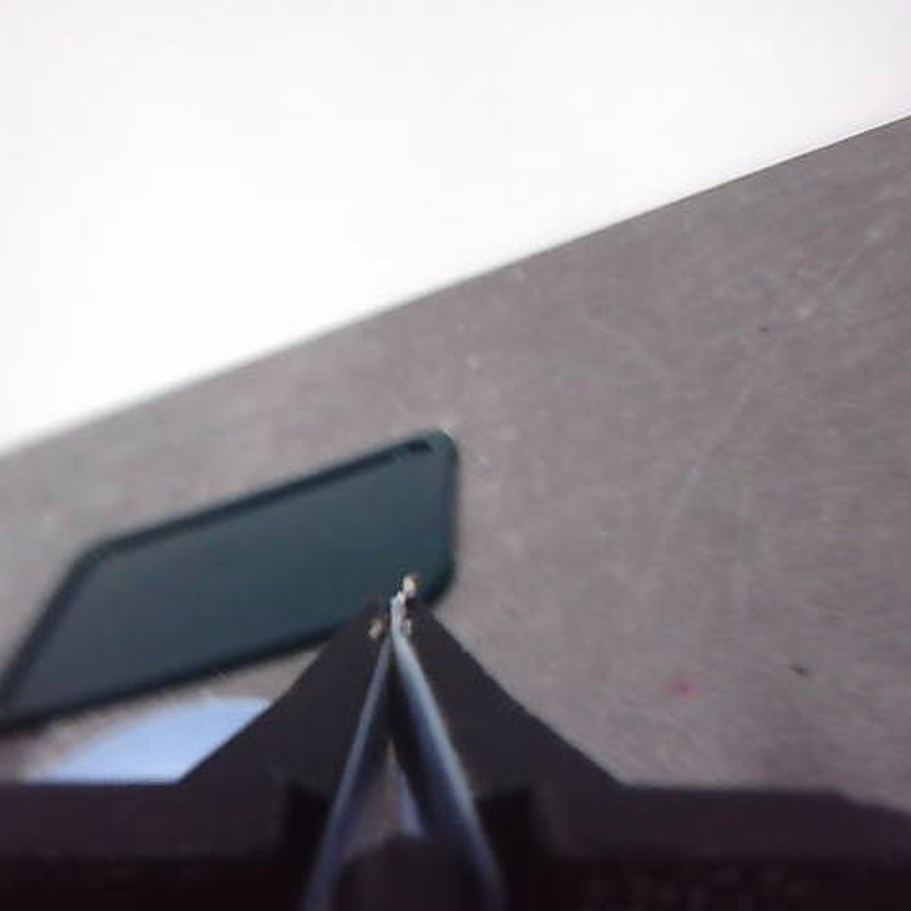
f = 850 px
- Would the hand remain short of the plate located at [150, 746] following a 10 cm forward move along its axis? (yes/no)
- yes
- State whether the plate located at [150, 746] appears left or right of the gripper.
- left
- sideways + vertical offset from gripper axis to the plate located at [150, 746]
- left: 9.9 cm, down: 16.6 cm
